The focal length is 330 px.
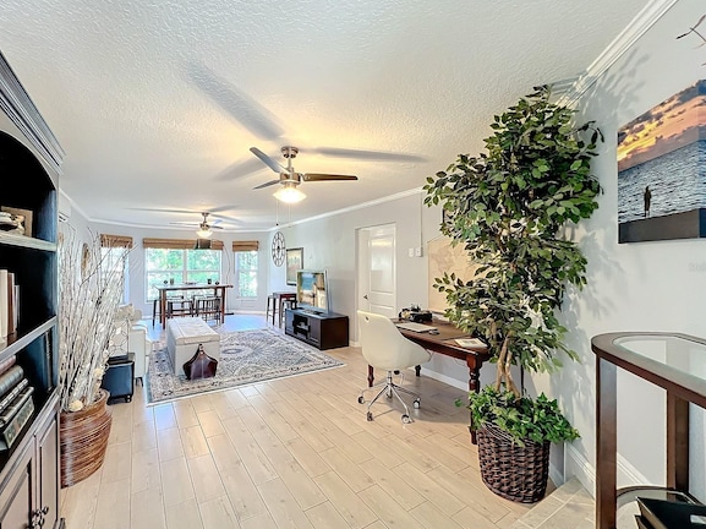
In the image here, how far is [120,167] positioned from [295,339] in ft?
12.4

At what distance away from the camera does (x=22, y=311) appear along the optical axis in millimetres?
1482

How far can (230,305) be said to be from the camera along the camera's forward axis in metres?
9.23

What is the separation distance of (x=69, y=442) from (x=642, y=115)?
358 centimetres

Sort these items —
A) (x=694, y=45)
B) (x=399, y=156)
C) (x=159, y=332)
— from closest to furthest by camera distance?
(x=694, y=45) → (x=399, y=156) → (x=159, y=332)

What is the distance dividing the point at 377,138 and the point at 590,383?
2.17 meters

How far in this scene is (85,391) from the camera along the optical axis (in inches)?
87.0

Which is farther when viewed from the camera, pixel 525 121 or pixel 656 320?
pixel 525 121

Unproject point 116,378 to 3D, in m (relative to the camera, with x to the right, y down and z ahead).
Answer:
(-2.36, 1.14, 3.21)

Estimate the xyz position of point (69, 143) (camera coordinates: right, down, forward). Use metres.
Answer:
(-2.35, -1.00, 2.67)

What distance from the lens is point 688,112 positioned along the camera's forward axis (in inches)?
49.0

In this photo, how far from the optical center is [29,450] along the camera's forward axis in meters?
1.18

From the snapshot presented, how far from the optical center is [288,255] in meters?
7.86

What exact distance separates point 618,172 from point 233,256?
29.5 feet

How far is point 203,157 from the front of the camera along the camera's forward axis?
305cm

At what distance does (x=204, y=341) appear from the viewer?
401 centimetres

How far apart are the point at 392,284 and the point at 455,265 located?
1.39m

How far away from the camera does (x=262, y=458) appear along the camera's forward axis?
2361 millimetres

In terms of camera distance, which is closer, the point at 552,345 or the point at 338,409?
the point at 552,345

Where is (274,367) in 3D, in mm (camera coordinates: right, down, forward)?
(-1054, 1382, 4370)

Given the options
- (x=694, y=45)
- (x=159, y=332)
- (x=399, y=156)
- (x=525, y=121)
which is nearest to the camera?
(x=694, y=45)

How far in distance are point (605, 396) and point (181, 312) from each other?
8.94 metres

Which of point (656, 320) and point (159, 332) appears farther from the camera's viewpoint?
point (159, 332)
